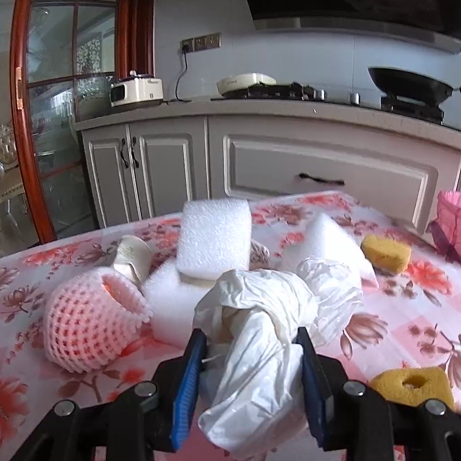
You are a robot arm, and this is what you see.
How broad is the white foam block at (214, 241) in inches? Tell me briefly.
Close to 2.6 in.
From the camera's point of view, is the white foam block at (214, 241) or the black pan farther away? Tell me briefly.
I'd go with the black pan.
